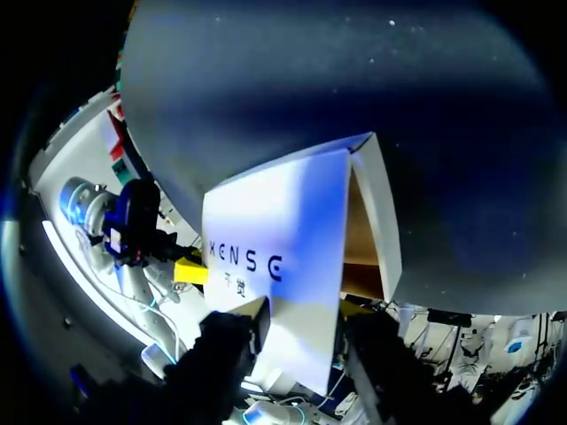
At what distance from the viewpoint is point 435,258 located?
0.431 feet

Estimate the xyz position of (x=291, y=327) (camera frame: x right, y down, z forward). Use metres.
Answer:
(-0.003, 0.061, 0.101)

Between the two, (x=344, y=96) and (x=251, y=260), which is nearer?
(x=344, y=96)

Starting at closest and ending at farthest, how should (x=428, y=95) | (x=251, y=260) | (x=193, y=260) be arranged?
(x=428, y=95) < (x=251, y=260) < (x=193, y=260)

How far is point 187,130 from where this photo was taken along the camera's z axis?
20.7 centimetres

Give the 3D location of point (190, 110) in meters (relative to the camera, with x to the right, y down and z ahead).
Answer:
(-0.133, -0.148, 0.172)

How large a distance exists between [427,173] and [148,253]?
0.297m

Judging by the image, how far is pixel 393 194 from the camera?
0.120m

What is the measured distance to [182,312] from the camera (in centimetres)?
255.9

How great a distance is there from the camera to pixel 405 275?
0.563 feet

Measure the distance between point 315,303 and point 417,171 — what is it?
10.2cm

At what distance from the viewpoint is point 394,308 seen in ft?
3.417

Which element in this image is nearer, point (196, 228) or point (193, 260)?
point (193, 260)

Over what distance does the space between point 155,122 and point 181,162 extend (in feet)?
0.372

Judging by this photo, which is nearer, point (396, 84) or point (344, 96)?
point (396, 84)

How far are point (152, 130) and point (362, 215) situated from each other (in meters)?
0.447

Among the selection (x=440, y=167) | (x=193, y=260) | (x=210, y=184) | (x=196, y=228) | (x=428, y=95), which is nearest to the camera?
(x=428, y=95)

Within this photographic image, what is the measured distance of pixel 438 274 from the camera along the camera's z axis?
0.140 m

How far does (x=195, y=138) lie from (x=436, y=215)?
290 millimetres

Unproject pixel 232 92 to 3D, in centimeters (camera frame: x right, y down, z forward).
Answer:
(-5.8, -12.2, 12.8)

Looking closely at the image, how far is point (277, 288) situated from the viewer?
4.33 inches

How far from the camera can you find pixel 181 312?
99.75 inches

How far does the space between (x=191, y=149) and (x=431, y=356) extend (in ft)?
12.959
